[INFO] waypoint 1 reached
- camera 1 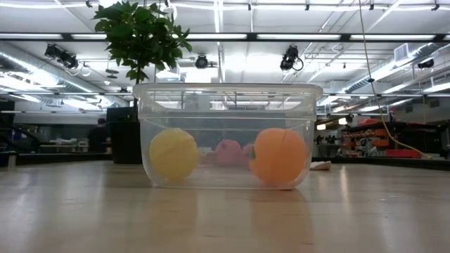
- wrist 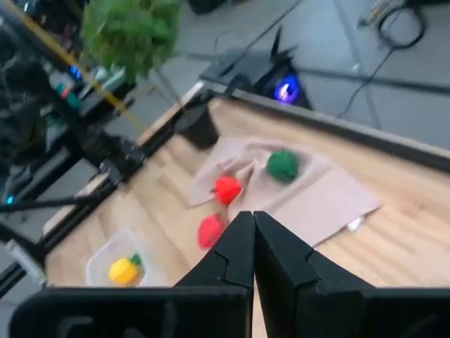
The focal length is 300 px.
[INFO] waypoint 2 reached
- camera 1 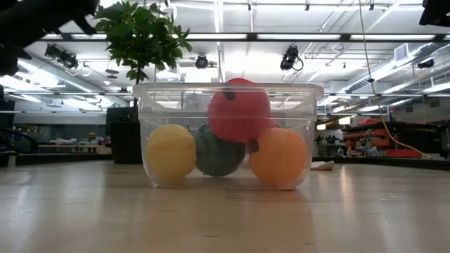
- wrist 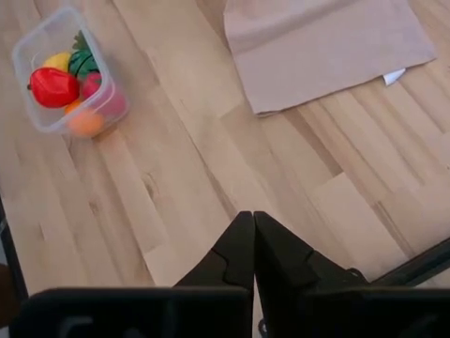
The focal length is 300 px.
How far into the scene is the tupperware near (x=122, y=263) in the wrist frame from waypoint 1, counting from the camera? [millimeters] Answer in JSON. {"value_mm": 625}
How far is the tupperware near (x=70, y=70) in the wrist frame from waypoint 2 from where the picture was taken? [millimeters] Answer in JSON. {"value_mm": 438}
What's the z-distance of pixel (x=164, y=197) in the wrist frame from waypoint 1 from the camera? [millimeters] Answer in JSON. {"value_mm": 781}
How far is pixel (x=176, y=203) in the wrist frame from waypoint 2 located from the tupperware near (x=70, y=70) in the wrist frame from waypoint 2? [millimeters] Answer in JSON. {"value_mm": 247}
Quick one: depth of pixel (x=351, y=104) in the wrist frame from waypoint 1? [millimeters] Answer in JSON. {"value_mm": 1912}
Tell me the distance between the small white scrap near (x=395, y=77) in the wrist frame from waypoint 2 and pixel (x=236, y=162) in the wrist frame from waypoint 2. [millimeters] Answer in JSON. {"value_mm": 220}
